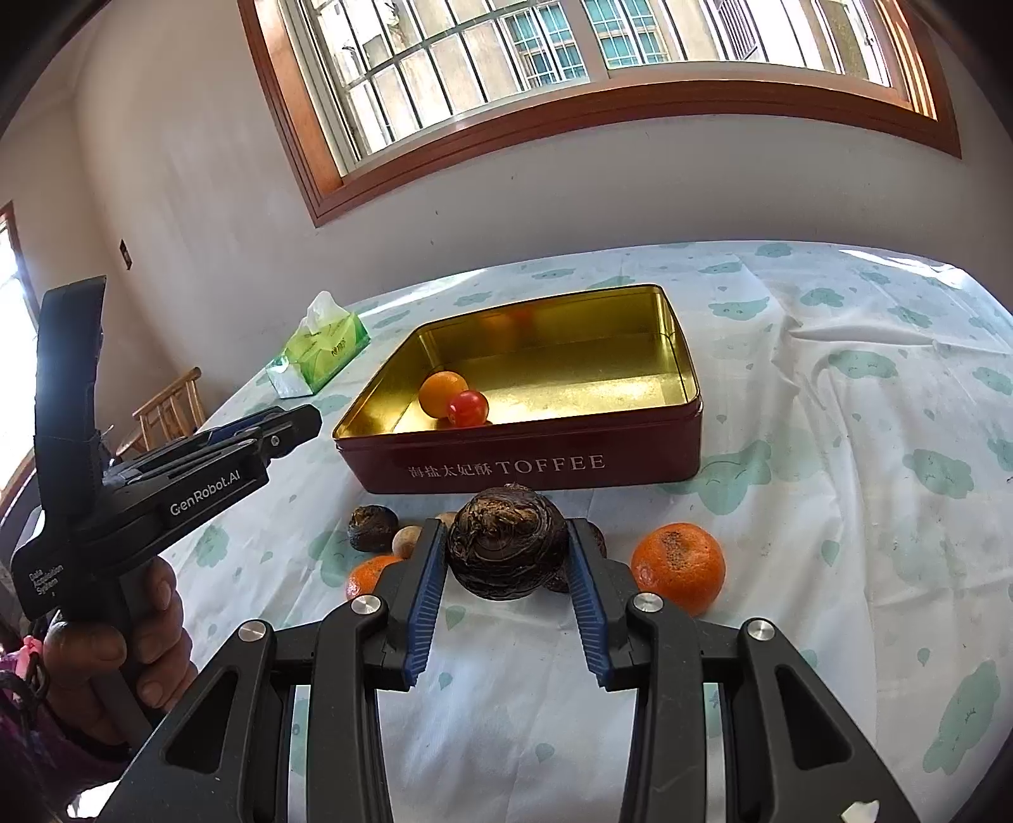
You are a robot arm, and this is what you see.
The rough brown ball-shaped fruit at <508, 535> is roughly 1.4 in across.
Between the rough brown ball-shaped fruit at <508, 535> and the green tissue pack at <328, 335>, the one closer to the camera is the rough brown ball-shaped fruit.
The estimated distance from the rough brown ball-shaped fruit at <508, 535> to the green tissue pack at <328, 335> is 18.4 in.
